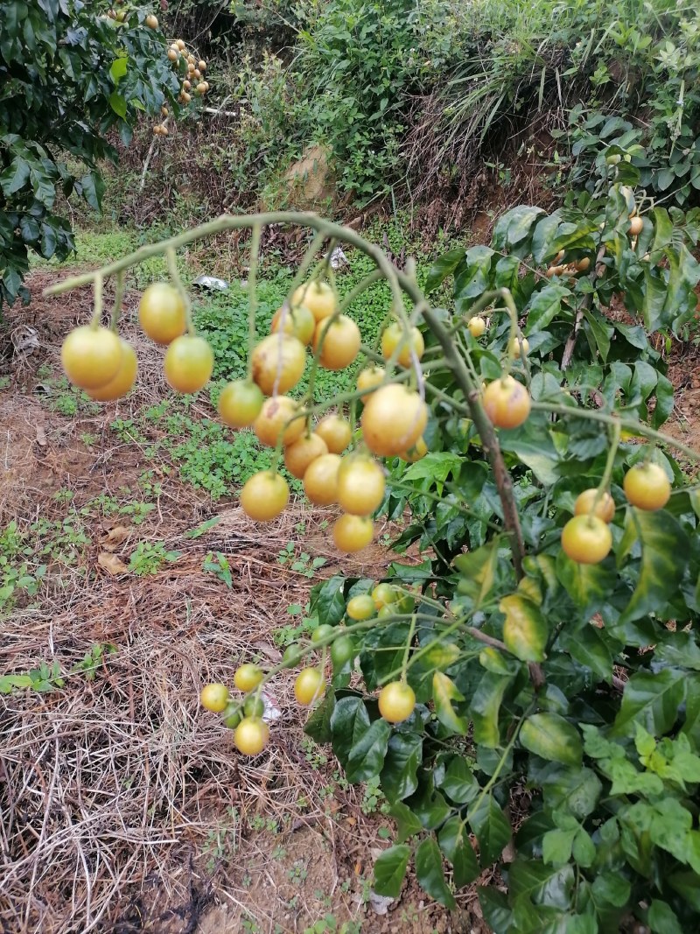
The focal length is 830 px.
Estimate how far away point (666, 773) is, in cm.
38.6
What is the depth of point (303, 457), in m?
0.33
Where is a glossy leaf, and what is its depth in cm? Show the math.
Location: (657, 562)
Edge pixels: (646, 614), (667, 512)
Span in pixels = √((667 - 646)² + (614 - 512)²) = 104 px
Real span ≈ 4.5 cm
Distance = focal length · real span / span in pixels = 830 · 4.5 / 104 = 35.9 cm
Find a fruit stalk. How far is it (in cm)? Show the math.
Location: (253, 293)
Edge pixels: (251, 381), (255, 224)
Span in pixels = √((255 - 251)² + (381 - 224)²) = 157 px
Real span ≈ 5.4 cm
Distance = focal length · real span / span in pixels = 830 · 5.4 / 157 = 28.5 cm
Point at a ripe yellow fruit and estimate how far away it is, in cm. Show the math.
Location: (393, 419)
Edge pixels: (378, 455), (407, 388)
Span in pixels = √((407 - 378)² + (455 - 388)²) = 73 px
Real span ≈ 2.5 cm
Distance = focal length · real span / span in pixels = 830 · 2.5 / 73 = 28.4 cm
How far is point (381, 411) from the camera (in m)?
0.28
